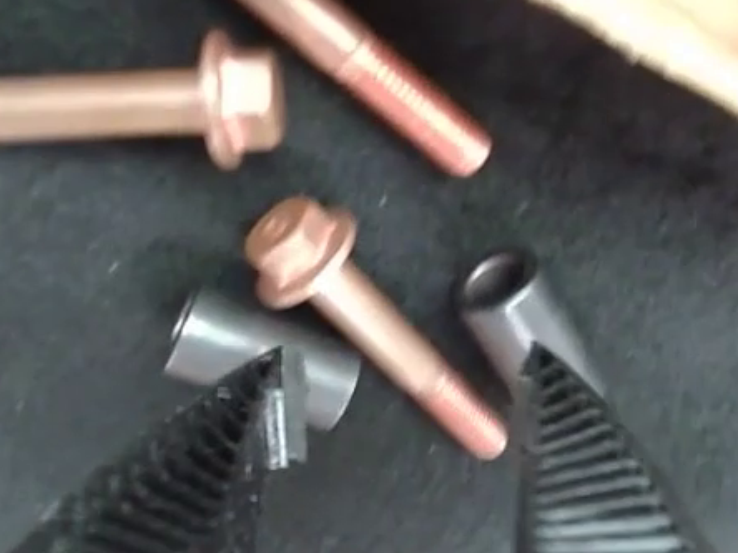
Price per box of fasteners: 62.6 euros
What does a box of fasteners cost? A box of fasteners costs 62.6 euros.
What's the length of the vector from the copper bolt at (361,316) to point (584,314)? 1.6 inches
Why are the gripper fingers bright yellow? They aren't yellow; the gripper fingers are black.
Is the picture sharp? No, it's somewhat blurry.
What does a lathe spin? The workpiece.
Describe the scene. Copper-coloured flanged bolts and grey metal sleeves lie on a dark, fabric-like surface. The ridged black fingers of a gripper reach in from the bottom edge. Part of a pale, light-brown object shows in the top right corner.
